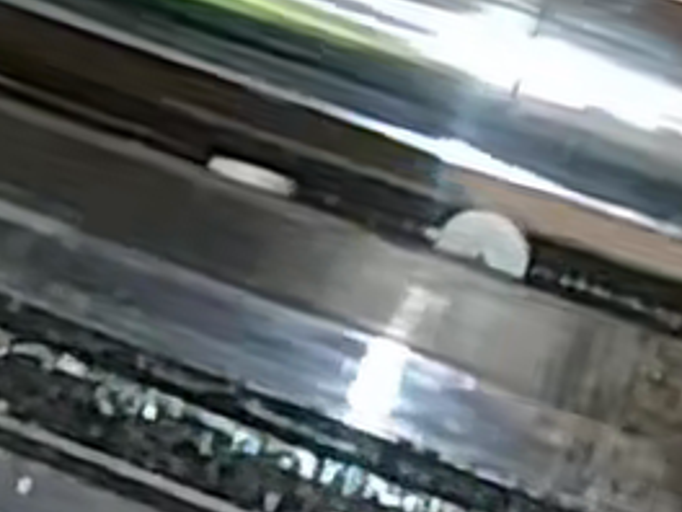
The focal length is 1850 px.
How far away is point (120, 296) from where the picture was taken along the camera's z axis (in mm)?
557

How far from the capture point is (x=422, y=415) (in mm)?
547

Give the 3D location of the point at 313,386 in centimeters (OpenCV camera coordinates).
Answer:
(-0.8, 3.8, 55.0)

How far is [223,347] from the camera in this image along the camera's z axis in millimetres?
554

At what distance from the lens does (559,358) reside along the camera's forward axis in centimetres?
55.7

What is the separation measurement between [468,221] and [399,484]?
0.325 ft

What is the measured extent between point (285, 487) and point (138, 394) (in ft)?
0.170

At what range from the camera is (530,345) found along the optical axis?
1.835ft

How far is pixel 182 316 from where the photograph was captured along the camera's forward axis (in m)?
0.557

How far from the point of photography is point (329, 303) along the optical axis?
56.3 centimetres

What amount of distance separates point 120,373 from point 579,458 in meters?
0.137

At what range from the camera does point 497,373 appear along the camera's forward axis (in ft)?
1.815

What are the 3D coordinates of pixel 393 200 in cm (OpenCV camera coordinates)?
(1.7, -1.8, 60.1)

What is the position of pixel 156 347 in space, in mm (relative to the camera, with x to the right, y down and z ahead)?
(-55, 27, 554)

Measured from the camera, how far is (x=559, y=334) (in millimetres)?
563
